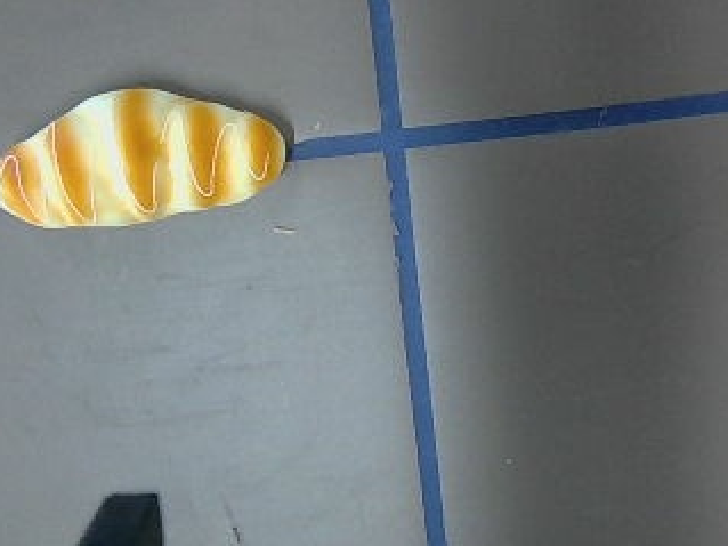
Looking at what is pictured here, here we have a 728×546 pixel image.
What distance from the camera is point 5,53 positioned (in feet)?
1.656

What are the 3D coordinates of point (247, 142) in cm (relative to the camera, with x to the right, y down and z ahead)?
(-5.3, -5.9, 48.5)

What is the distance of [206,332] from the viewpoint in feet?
1.742

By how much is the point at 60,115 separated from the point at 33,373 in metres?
0.130

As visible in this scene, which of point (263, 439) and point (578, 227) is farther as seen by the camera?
point (263, 439)

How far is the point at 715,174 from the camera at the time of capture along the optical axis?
0.497m

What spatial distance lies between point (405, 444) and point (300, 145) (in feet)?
0.520

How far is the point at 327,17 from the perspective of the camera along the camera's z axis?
19.35 inches

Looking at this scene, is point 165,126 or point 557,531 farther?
point 557,531

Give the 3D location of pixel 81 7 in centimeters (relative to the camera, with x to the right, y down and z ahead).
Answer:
(-13.1, -12.3, 49.8)

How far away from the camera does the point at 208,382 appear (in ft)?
1.762

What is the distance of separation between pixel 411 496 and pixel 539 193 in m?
0.168

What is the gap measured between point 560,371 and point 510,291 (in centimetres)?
4.8

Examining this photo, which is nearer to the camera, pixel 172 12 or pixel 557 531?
pixel 172 12

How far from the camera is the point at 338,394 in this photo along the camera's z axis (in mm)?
534

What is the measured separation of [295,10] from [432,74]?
70 millimetres

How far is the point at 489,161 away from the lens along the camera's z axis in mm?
502

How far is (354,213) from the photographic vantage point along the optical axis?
51.2cm

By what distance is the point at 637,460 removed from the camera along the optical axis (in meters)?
0.533

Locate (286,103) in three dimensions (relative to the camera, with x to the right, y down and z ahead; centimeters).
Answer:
(-3.6, -7.9, 50.2)

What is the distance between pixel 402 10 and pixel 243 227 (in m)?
0.128
